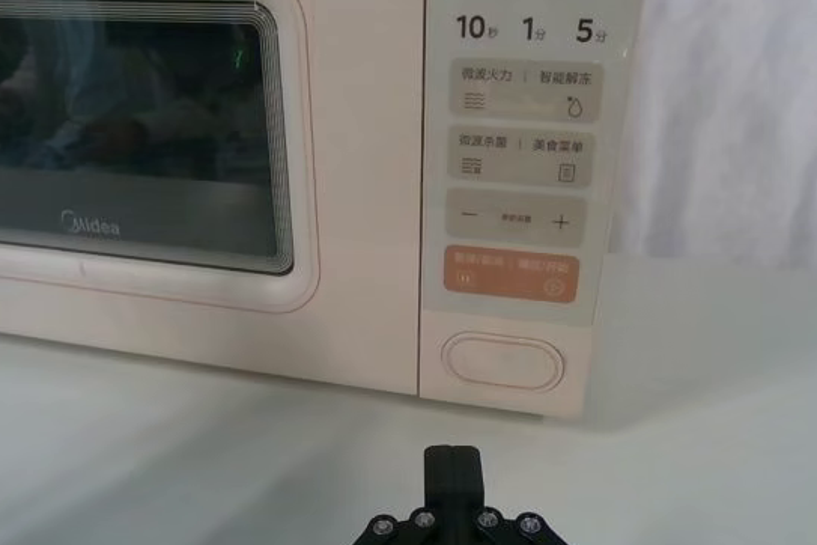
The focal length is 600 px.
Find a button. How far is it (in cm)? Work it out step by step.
Pixel: (488, 359)
Endpoints: (442, 353), (563, 368)
Span in the image = √((563 - 442)² + (368 - 353)²) = 122 px
Physical span ≈ 5.6 cm
Depth = focal length × physical span / span in the image = 600 × 5.6 / 122 = 27.5 cm
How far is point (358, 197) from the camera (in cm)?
25.9
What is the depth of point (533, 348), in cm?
27.0
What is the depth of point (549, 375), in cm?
27.4
